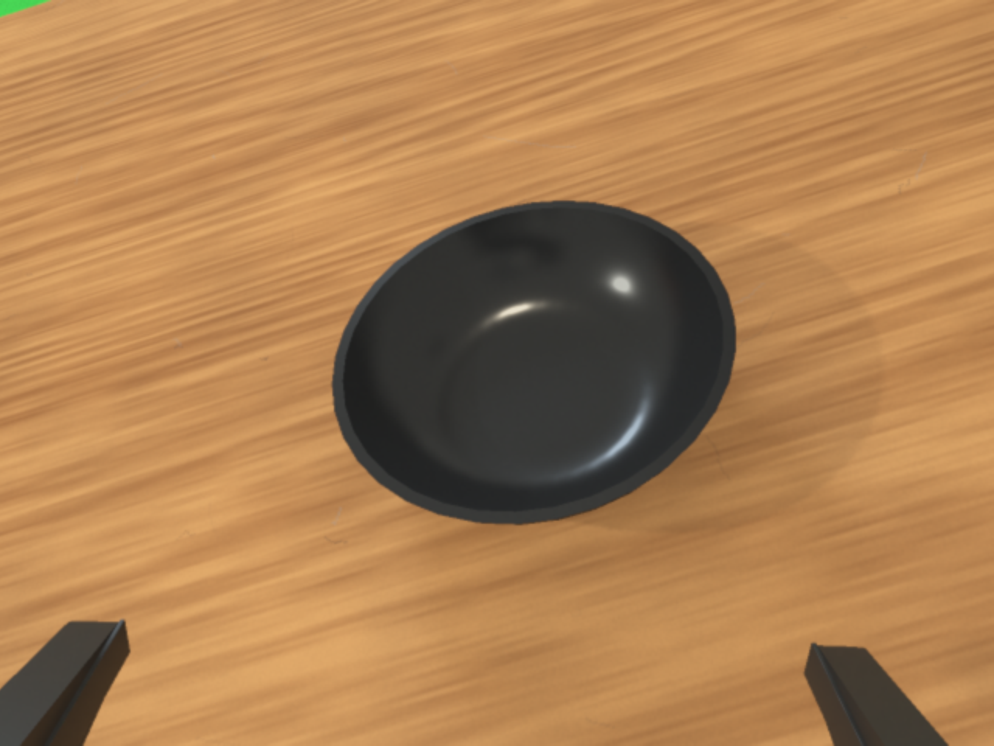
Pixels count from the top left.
[INFO] the bowl at (x=535, y=362) distance from viewpoint: 236 mm
[INFO] jaw tip to the spot at pixel (x=701, y=675) distance: 86 mm
[INFO] distance from fingertips to the spot at pixel (x=314, y=693): 98 mm
[INFO] the spot at pixel (x=735, y=519) distance from lens: 200 mm
[INFO] lateral correction for the bowl at (x=535, y=362): right
